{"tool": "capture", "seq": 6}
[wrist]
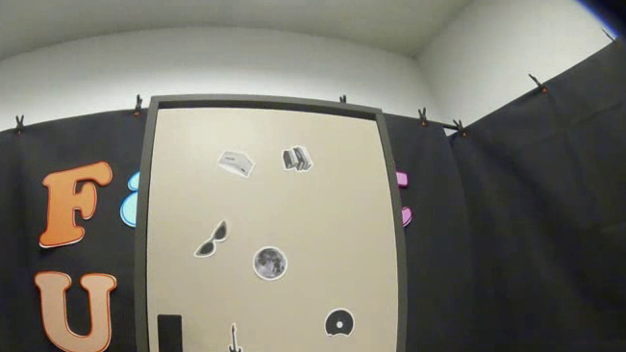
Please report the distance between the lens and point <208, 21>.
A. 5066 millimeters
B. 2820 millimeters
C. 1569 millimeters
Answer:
C
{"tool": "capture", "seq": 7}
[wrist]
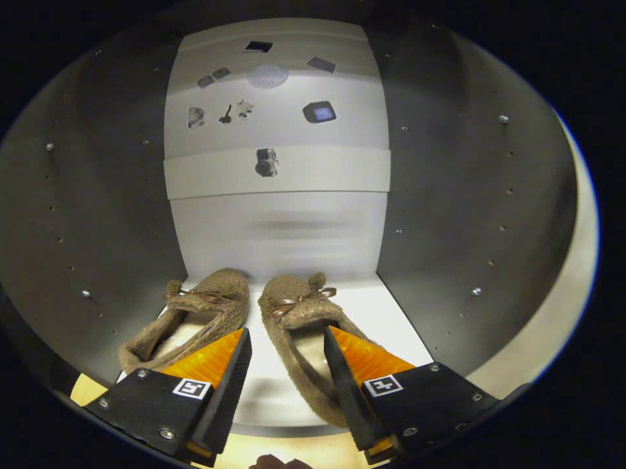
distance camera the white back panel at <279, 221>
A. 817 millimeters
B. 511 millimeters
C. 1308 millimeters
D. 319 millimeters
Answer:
D
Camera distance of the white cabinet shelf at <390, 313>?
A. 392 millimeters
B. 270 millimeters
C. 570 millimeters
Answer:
B
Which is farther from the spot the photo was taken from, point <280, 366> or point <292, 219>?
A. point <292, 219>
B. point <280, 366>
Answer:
A
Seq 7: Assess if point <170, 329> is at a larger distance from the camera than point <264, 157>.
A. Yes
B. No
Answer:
B
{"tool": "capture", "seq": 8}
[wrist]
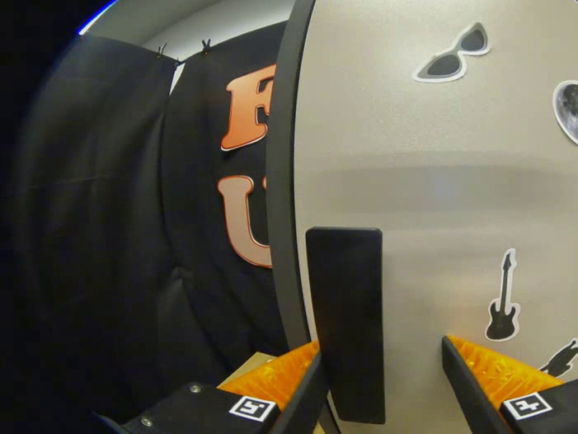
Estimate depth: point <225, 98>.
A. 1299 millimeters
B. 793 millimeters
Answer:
B
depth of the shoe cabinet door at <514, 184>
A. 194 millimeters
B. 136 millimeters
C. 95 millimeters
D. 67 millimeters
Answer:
C
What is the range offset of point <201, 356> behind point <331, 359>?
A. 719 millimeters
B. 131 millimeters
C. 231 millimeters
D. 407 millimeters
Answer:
A
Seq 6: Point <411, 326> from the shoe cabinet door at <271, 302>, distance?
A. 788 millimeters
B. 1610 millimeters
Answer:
A
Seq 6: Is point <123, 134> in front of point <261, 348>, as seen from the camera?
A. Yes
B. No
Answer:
B
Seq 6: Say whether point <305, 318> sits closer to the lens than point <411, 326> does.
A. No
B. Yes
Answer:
B
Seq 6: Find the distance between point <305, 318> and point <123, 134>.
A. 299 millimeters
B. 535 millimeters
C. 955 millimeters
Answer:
C
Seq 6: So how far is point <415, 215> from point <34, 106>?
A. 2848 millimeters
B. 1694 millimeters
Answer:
B
